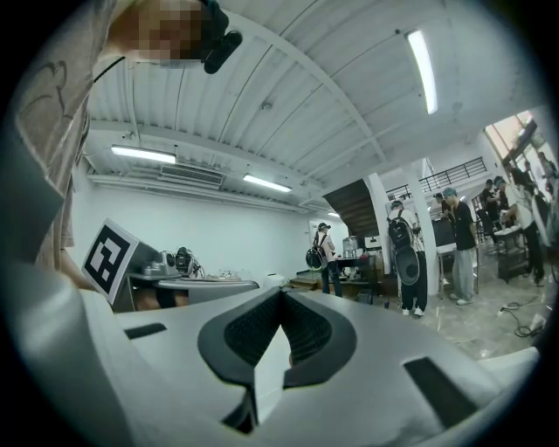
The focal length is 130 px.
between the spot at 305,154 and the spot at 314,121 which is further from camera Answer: The spot at 305,154.
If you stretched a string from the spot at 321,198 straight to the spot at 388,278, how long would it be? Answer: 2.90 m.
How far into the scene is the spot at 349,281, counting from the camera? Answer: 2.41 m.
